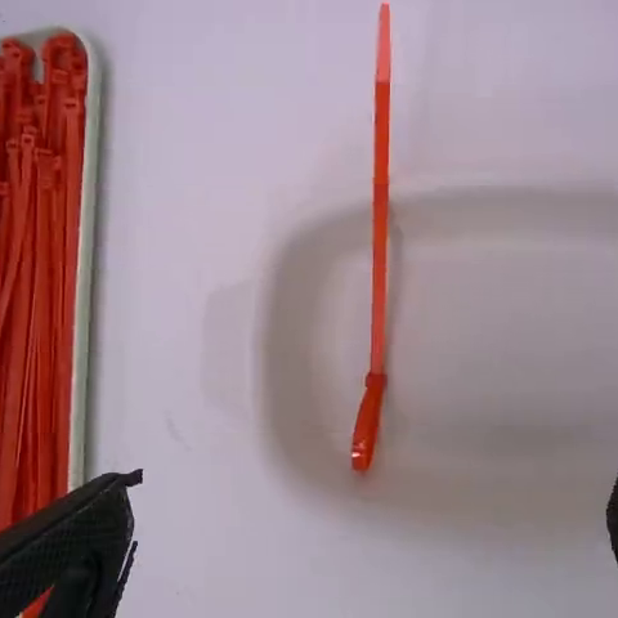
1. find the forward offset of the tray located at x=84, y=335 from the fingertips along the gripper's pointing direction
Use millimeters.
About 182 mm
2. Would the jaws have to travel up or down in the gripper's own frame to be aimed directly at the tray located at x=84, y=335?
Down
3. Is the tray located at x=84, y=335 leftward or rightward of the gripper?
Left
